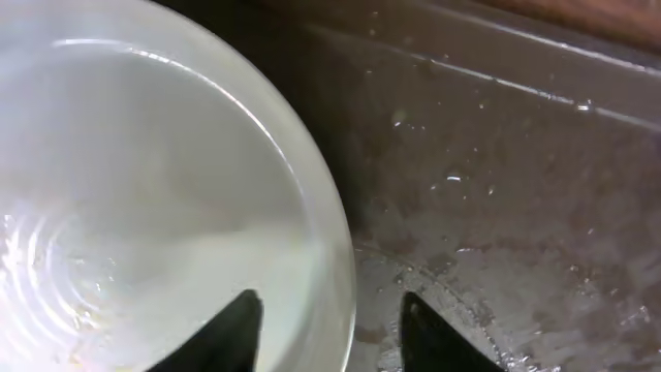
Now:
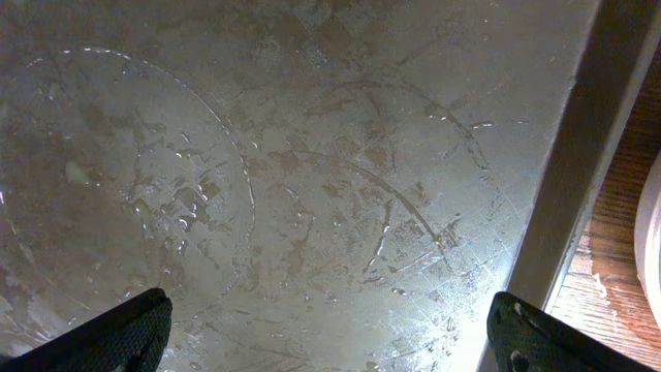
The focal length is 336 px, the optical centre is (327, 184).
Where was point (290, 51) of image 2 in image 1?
[599, 293]
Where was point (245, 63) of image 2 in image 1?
[542, 296]
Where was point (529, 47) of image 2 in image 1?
out of view
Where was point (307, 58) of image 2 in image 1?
[616, 304]
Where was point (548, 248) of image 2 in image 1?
out of view
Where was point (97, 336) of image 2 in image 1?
on the gripper
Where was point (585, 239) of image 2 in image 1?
out of view
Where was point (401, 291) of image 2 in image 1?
out of view
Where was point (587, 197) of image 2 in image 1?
out of view
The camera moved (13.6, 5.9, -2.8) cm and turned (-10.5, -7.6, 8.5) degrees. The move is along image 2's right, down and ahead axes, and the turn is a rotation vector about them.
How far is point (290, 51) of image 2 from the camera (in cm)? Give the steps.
In image 1: (599, 293)
Lens distortion: small
With the camera's turn undone = (599, 293) rotated by (10.5, 7.6, -8.5) degrees = (681, 190)
Disparity in x = 681 − 290 = 391 px
Pixels from centre = 681 − 327 = 354 px
Depth = (focal length × move right − pixels from centre × move ahead) / disparity = (336 × 13.6 − 354 × (-2.8)) / 391 = (4569.6 − (-991.2)) / 391 = 5560.8 / 391 = 14.2 cm
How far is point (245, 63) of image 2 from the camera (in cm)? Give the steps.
In image 1: (542, 296)
Lens distortion: small
With the camera's turn undone = (542, 296) rotated by (10.5, 7.6, -8.5) degrees = (612, 201)
Disparity in x = 612 − 245 = 367 px
Pixels from centre = 612 − 327 = 285 px
Depth = (focal length × move right − pixels from centre × move ahead) / disparity = (336 × 13.6 − 285 × (-2.8)) / 367 = (4569.6 − (-798)) / 367 = 5367.6 / 367 = 14.6 cm
